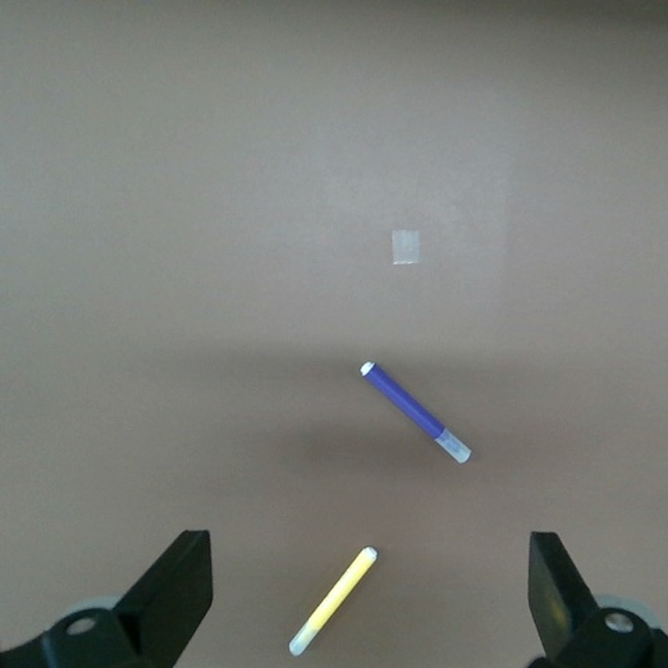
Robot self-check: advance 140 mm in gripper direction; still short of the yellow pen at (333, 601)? Yes
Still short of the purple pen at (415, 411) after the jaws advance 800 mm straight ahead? No
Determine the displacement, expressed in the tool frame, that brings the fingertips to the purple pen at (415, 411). 19 mm right, then 35 mm down, then 343 mm forward
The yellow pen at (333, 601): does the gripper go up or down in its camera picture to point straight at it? down
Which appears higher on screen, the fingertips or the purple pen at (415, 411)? The purple pen at (415, 411)
